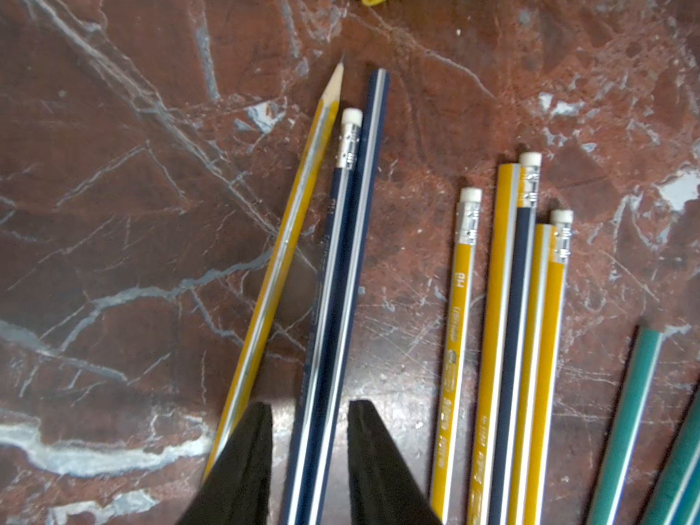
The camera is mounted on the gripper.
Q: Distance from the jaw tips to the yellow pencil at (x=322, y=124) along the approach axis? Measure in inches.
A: 2.2 in
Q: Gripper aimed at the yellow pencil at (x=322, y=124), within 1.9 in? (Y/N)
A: N
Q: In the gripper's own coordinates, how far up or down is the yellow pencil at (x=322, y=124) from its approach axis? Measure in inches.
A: up by 2.7 in
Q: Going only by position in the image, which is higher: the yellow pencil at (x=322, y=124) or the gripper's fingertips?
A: the yellow pencil at (x=322, y=124)
